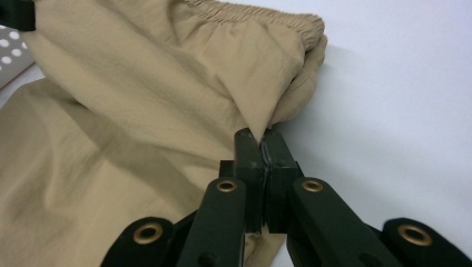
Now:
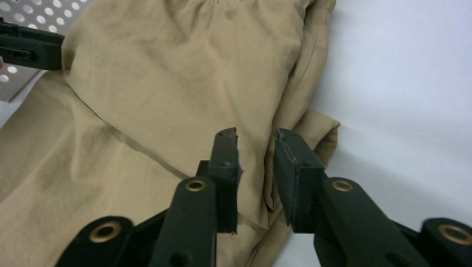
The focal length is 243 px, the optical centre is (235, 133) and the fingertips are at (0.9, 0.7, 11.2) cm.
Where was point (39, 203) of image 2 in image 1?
[9, 234]
